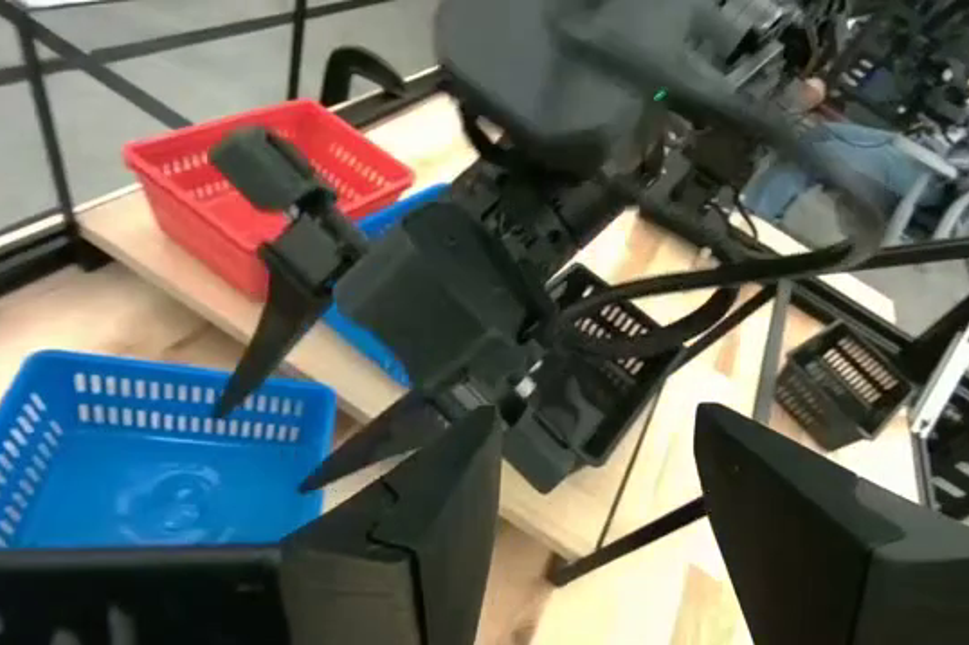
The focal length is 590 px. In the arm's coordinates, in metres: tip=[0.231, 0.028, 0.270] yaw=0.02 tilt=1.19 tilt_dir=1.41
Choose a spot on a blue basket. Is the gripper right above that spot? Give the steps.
Blue basket: pixel (126, 453)
Spot straight below the gripper: below the picture
Gap right in the picture: about -0.154 m
Gap up in the picture: about 0.128 m
Picture right, in the arm's axes = (cos(yaw), sin(yaw)) = (cos(0.02), sin(0.02)) = (1.000, 0.020)
Picture up, in the arm's axes = (-sin(yaw), cos(yaw)) = (-0.020, 1.000)
Move = gap right * picture right + gap up * picture up = -0.154 * (1.000, 0.020) + 0.128 * (-0.020, 1.000) = (-0.157, 0.125) m
Goal = tip + move = (0.231, 0.028) + (-0.157, 0.125) = (0.074, 0.153) m
Length of the move = sqrt((-0.157)^2 + 0.125^2) = 0.201 m
Lined up (within 0.02 m)? 0.201 >= 0.02, so no
